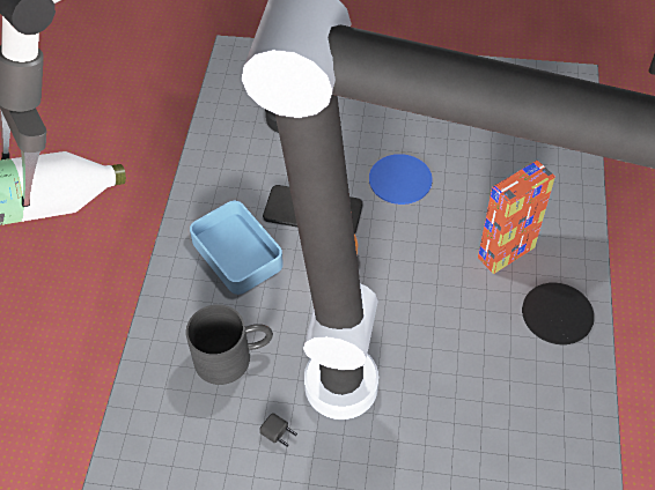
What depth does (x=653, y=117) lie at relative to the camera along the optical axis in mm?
772

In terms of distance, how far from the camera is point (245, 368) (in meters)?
1.324

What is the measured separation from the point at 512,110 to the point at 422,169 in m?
0.758

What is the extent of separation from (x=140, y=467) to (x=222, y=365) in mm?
172

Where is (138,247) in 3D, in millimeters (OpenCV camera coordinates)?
(-478, 7, 2349)

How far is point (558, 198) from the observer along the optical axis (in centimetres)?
150.1

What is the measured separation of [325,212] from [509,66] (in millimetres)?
250

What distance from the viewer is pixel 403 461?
1250 millimetres

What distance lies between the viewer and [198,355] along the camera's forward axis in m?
1.260

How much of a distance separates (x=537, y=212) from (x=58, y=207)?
0.679m

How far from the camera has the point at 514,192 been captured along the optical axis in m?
1.286

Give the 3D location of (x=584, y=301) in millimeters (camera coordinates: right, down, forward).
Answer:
(379, 82, 1385)

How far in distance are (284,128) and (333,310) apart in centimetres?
30.3

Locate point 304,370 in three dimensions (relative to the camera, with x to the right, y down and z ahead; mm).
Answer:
(-31, 173, 1294)

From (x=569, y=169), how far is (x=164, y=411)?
756mm

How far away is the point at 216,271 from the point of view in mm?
1412

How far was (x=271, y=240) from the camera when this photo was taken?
142.0 centimetres

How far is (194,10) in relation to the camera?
9.394ft
